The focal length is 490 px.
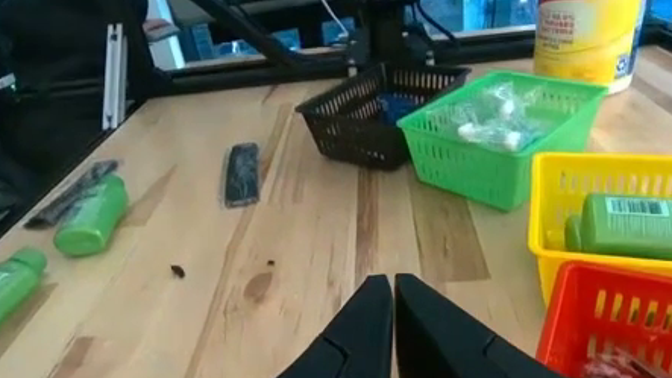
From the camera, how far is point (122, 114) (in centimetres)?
67.8

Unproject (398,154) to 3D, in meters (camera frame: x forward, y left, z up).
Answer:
(0.437, -0.055, 0.030)

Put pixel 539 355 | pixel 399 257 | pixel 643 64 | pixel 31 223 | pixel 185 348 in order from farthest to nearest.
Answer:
pixel 643 64
pixel 31 223
pixel 399 257
pixel 185 348
pixel 539 355

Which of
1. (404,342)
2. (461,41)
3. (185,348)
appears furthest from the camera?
(461,41)

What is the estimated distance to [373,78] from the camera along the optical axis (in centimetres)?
55.6

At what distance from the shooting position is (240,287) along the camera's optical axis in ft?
1.10

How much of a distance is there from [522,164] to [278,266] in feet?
0.60

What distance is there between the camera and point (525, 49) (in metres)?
0.70

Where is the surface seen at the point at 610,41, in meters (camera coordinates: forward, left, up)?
(0.506, -0.284, 0.152)

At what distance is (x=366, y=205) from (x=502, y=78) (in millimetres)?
187

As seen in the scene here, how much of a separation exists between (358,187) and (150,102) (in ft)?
1.44

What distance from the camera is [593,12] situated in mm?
495

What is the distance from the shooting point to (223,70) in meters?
0.78

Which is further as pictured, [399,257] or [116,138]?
[116,138]

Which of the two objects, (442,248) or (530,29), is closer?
(442,248)

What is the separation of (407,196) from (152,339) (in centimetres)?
22.0

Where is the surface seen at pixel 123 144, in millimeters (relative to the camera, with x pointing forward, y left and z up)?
(596, 252, 52)

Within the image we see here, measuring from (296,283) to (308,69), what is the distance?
465mm

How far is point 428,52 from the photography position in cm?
68.9

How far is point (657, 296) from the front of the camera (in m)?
0.20

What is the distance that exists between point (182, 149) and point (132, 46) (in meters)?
0.25

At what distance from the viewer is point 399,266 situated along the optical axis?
332 mm

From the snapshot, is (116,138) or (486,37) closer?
(116,138)
